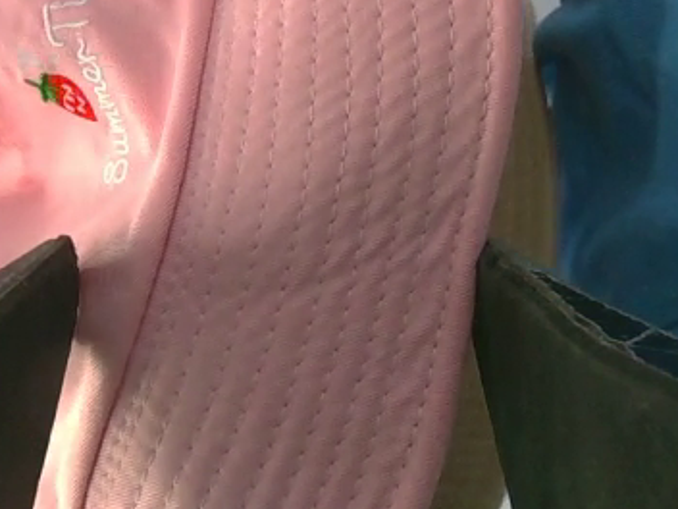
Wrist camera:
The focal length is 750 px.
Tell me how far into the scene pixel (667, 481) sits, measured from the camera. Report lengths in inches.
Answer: approx. 3 in
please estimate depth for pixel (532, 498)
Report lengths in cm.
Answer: approx. 12 cm
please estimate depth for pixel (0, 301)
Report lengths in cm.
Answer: approx. 11 cm
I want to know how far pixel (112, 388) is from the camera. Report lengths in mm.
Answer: approx. 142 mm
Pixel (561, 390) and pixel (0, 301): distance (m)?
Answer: approx. 0.08 m
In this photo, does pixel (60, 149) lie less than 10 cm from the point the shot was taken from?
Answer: nope
